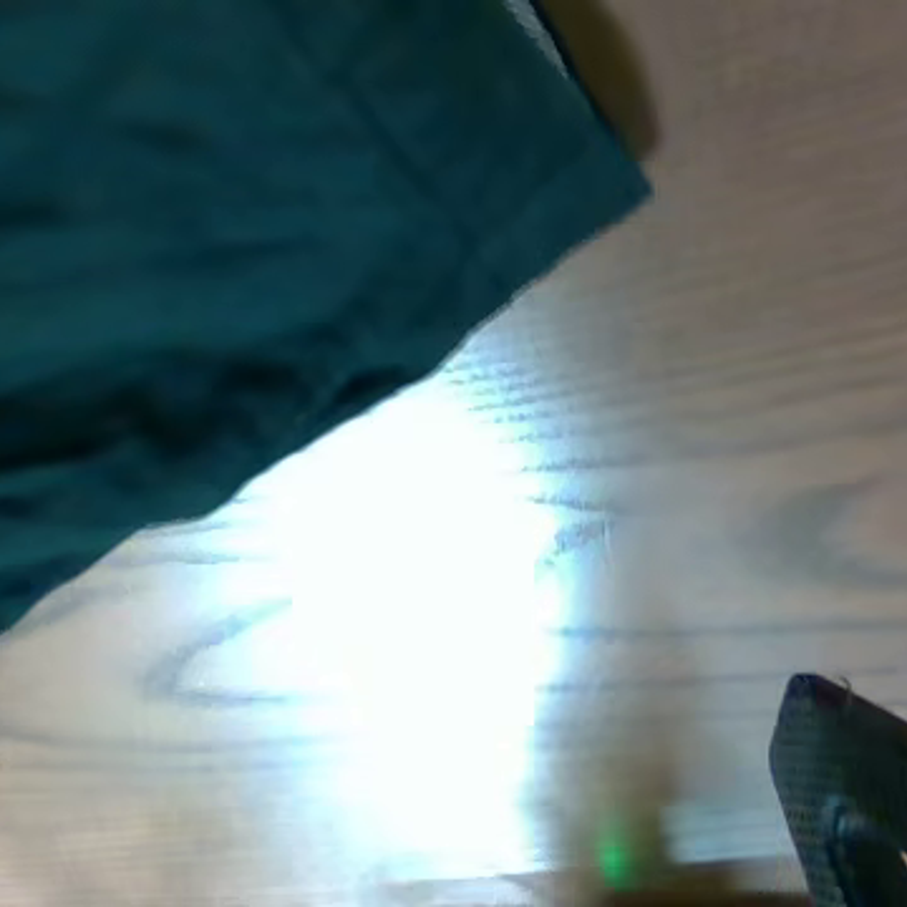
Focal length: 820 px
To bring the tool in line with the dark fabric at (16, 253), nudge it left.
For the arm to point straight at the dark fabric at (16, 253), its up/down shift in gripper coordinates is 0.023 m up.
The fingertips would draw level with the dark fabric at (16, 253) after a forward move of 0.177 m.
